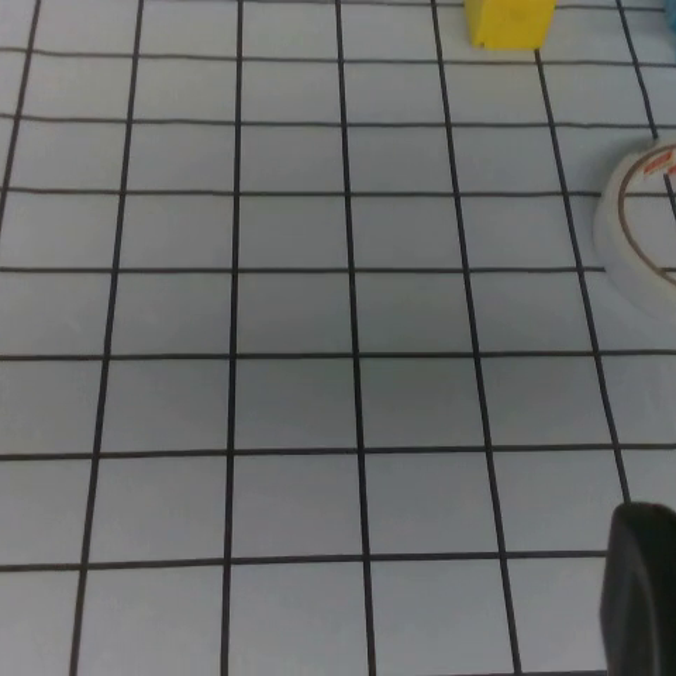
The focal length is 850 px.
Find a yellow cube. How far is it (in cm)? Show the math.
Pixel: (503, 24)
Opposite edges: (468, 24), (548, 24)
Size in pixels = 548 − 468 = 80 px
Real size ≈ 3.9 cm
Distance from the camera = focal length × real size / size in pixels = 850 × 3.9 / 80 = 41.4 cm
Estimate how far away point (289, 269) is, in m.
0.363
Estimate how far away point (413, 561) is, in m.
0.305
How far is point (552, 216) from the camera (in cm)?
38.6
